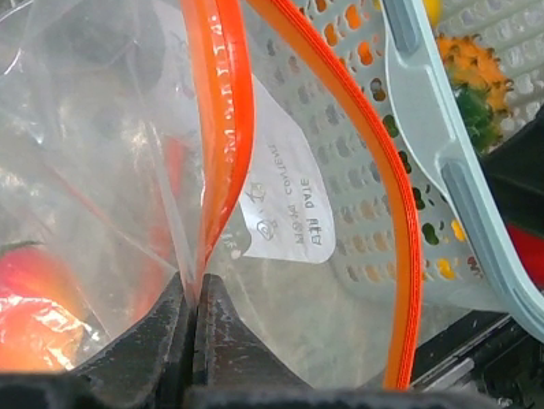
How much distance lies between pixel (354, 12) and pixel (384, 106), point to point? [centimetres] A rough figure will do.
Around 5 cm, point to point.
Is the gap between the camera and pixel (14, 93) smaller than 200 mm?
No.
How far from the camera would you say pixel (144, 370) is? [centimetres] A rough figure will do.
It's about 7 cm away.
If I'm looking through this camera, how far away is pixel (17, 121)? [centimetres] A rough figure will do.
32 cm.
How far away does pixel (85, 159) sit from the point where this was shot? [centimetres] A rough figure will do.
About 32 cm.
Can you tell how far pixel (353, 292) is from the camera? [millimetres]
Looks like 431 mm.
